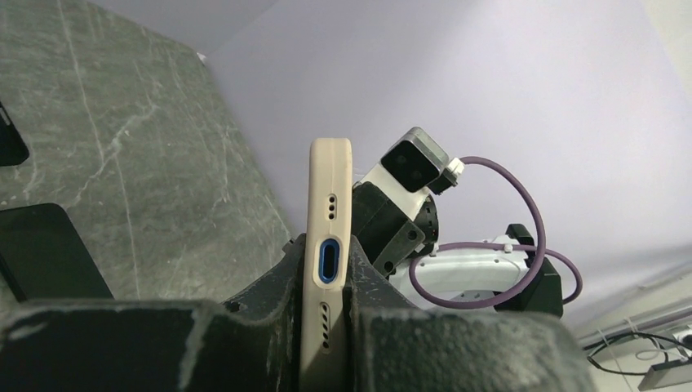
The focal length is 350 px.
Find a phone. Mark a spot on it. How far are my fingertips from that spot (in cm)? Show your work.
Where the fingertips would meet: pixel (330, 239), depth ≈ 14.9 cm
Phone: pixel (327, 242), depth ≈ 9.2 cm
Forward = object depth − fingertip depth = 9.2 − 14.9 = -5.7 cm
Right of the fingertips ≈ 0.2 cm
Down from the fingertips ≈ -0.6 cm
Total distance = √(forward² + right² + down²) = √((-5.7)² + 0.2² + (-0.6)²) = 5.7 cm
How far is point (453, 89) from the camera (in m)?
0.78
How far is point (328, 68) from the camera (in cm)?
83.4
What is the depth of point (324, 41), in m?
0.83
